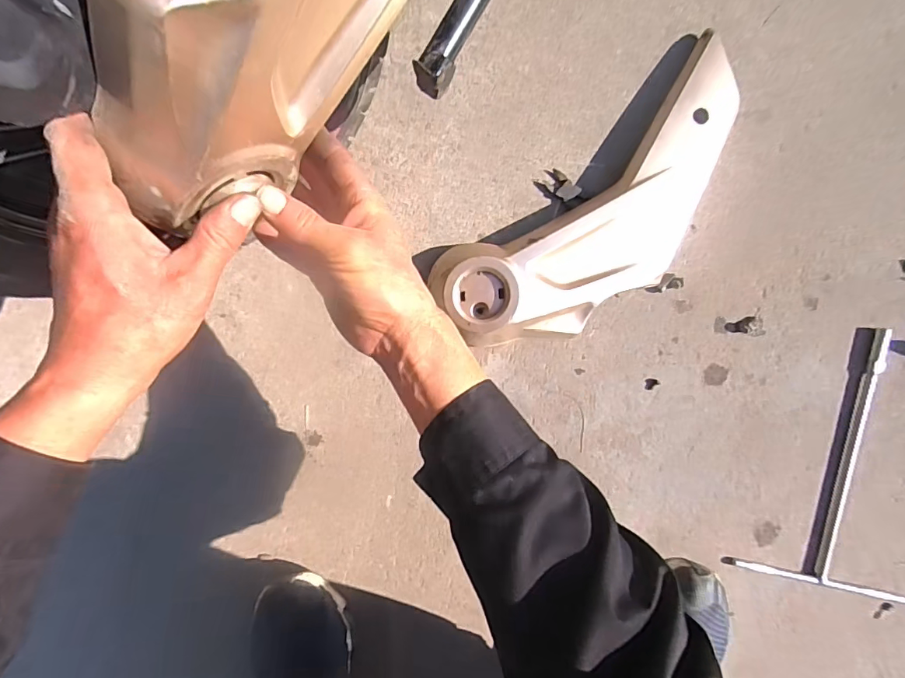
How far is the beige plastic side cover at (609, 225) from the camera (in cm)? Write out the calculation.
Edge pixels: (457, 328), (738, 89)
Real size ≈ 39.5 cm
Apparent size = √((738 - 457)² + (328 - 89)²) = 369 px
Focal length ≈ 470 px
Depth = focal length × real size / apparent size = 470 × 39.5 / 369 = 50.3 cm
